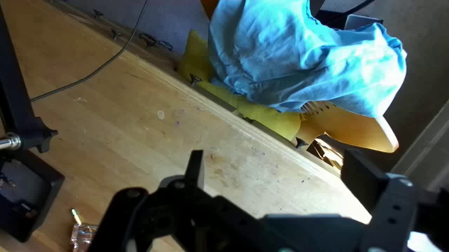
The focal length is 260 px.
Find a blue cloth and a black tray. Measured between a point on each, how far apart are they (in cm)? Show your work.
Blue cloth: pixel (302, 56), depth ~ 41.0 cm
Black tray: pixel (52, 196), depth ~ 55.3 cm
Gap in the image plane ~ 55.8 cm
Depth gap = 55.3 - 41.0 = 14.3 cm
Straight-line distance = sqrt(gap in the image plane**2 + depth gap**2) = sqrt(55.8**2 + 14.3**2) = 57.6 cm
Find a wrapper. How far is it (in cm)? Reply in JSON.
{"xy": [83, 235], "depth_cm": 57.4}
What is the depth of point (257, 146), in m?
0.47
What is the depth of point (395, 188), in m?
0.11
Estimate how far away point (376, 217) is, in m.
0.09
